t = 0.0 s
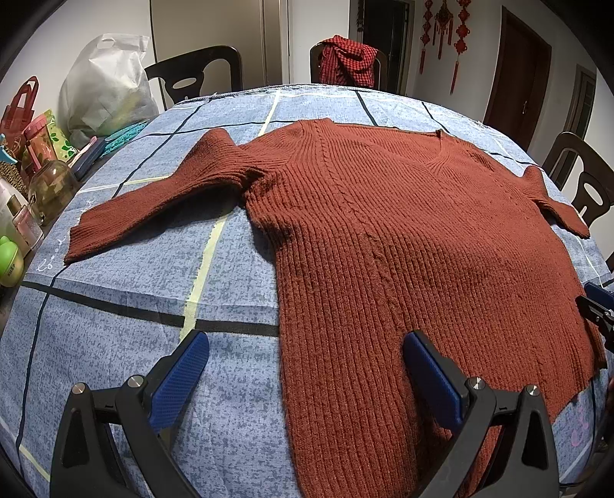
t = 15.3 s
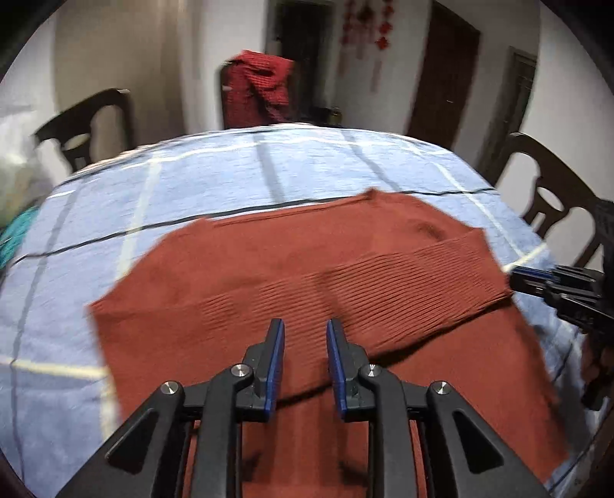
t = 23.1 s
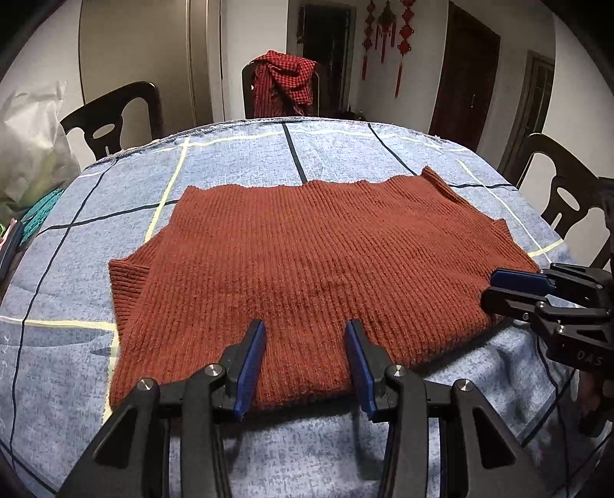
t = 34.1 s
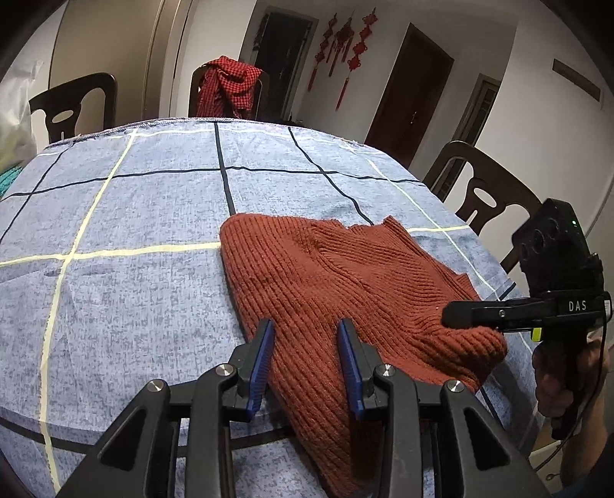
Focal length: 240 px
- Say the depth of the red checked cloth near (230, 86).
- Approx. 82.8 cm
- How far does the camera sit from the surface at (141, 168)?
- Approx. 25.4 cm
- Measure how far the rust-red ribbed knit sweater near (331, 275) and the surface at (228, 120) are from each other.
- Approx. 42.8 cm
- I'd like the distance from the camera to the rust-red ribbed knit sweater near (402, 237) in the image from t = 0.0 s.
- Approx. 13.4 cm
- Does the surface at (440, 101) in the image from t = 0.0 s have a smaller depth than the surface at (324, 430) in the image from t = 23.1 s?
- Nope
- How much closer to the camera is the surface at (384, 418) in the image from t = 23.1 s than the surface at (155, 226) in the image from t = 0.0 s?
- 9.9 cm
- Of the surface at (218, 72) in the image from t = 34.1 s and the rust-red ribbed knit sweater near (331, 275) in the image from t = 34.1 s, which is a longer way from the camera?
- The surface at (218, 72) in the image from t = 34.1 s
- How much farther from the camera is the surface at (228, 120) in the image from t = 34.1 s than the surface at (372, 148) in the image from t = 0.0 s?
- 16.9 cm
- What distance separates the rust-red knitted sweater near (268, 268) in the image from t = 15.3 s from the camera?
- Approx. 18.3 cm
